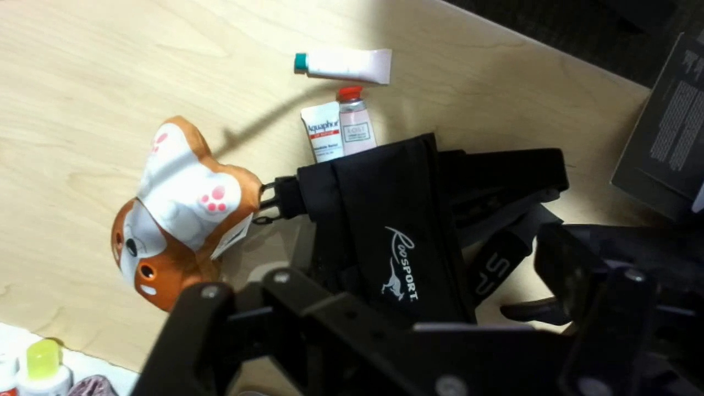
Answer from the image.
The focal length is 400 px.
What's the camera's distance to the dark flat box at (x=663, y=132)? Tell me briefly.
Roughly 11.5 in.
Which is closest to the camera between the orange-and-white plush dog at (x=187, y=204) and the point at (x=247, y=106)? Tell me briefly.
The orange-and-white plush dog at (x=187, y=204), I think.
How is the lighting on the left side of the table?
Bright, somewhat overexposed
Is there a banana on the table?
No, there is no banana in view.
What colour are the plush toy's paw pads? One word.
Pink
